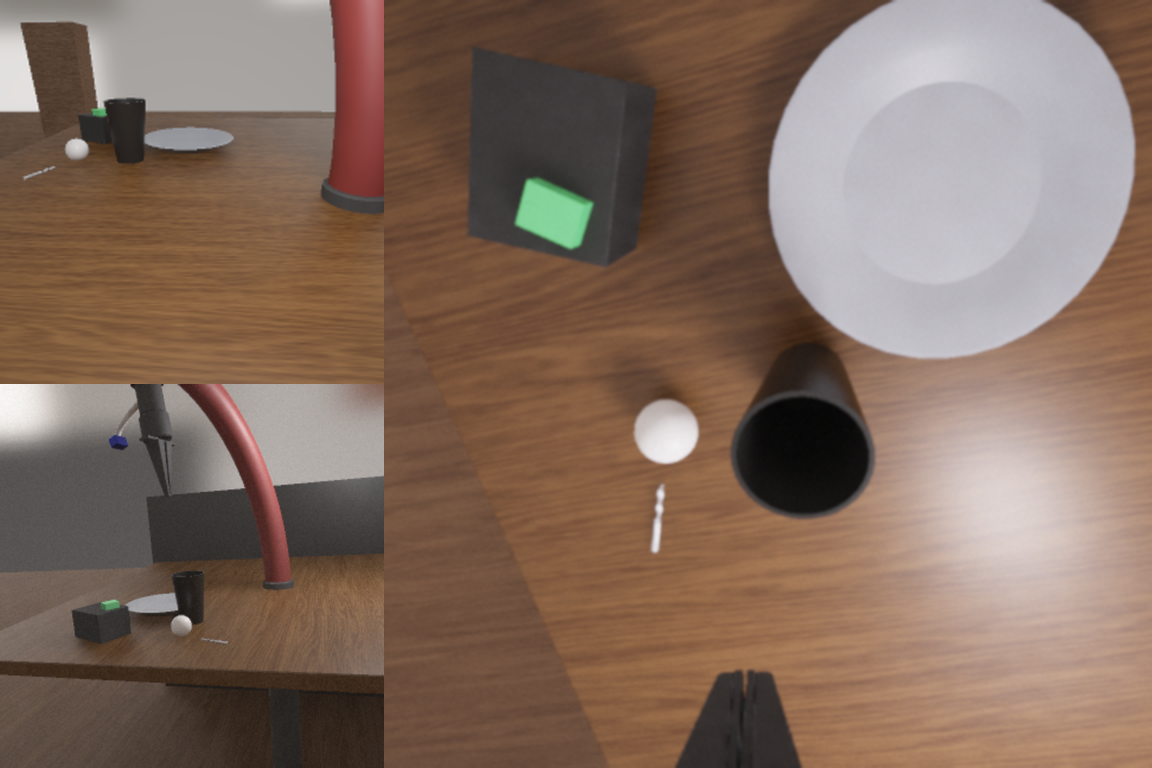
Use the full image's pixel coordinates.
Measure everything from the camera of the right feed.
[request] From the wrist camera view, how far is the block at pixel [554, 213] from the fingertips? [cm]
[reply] 26.2
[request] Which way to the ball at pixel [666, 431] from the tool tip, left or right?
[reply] left
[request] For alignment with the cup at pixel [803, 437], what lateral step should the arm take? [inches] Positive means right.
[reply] 1.1
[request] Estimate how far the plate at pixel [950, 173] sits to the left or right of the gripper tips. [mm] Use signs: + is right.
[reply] 112
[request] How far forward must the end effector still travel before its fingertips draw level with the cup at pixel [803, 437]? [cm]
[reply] 25.5
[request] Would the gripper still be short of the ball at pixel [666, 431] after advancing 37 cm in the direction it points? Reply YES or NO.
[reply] NO
